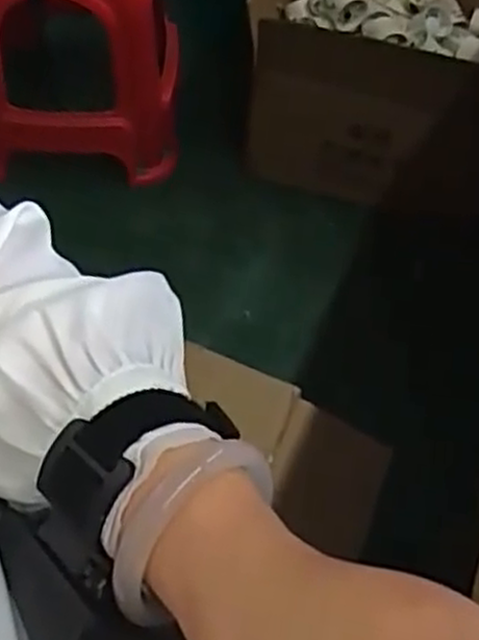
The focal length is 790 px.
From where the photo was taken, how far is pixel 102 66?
3.866 feet

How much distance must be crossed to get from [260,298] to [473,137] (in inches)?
18.58

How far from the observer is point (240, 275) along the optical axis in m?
1.443

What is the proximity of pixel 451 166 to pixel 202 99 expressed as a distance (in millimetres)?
427

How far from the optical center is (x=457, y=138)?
1187 mm

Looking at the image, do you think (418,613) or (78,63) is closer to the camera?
(418,613)

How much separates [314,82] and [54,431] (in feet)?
3.329

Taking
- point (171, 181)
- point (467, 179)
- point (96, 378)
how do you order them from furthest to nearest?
point (171, 181) > point (467, 179) > point (96, 378)

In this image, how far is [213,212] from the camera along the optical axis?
1.395 metres

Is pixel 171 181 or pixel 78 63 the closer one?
pixel 78 63

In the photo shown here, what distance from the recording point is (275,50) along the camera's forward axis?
1176 millimetres

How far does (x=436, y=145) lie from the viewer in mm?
1213

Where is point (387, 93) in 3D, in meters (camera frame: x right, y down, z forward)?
(0.222, -0.338, 1.172)

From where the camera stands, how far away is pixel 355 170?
1312 mm

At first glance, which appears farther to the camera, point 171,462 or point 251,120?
point 251,120

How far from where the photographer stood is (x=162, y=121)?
4.247 ft

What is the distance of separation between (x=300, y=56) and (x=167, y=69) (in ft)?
0.736

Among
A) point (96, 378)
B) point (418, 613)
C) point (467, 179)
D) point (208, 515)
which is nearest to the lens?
point (418, 613)

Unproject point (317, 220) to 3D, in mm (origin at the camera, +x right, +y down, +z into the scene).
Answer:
(132, -172, 1367)

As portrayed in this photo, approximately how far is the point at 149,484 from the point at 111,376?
1.88 inches

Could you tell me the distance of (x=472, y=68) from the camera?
1.073 m

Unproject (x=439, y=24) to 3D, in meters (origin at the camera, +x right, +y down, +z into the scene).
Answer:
(0.302, -0.444, 1.174)

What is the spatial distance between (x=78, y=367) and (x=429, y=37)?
102.3 centimetres
